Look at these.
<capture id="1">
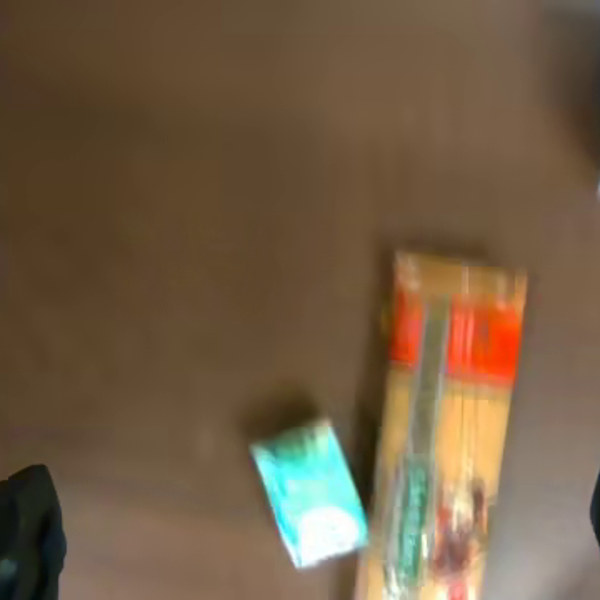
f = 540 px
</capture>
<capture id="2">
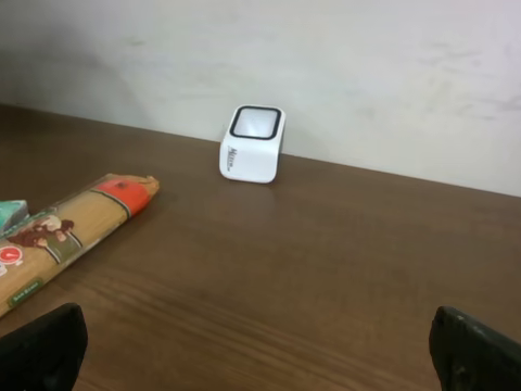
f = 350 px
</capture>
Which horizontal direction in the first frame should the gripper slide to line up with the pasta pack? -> Right
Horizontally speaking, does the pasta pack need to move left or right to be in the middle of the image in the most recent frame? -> Right
